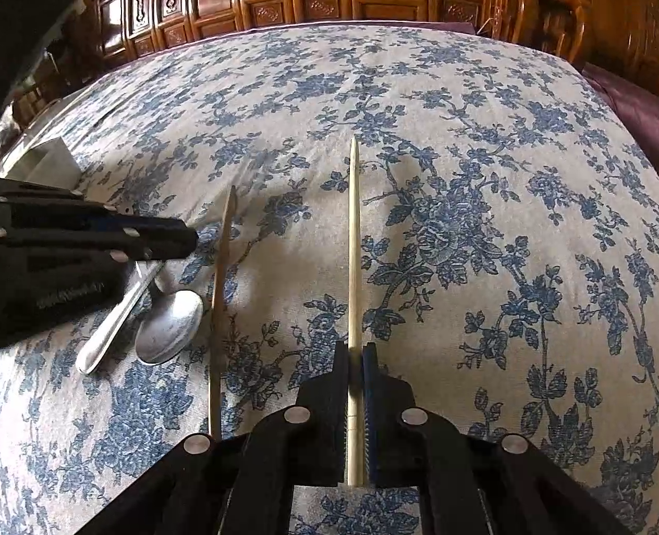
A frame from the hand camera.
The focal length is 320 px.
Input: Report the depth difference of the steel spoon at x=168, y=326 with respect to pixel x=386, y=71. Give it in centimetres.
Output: about -15.2 cm
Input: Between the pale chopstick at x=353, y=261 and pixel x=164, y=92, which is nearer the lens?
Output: the pale chopstick at x=353, y=261
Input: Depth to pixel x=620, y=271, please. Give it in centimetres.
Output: about 13.2 cm
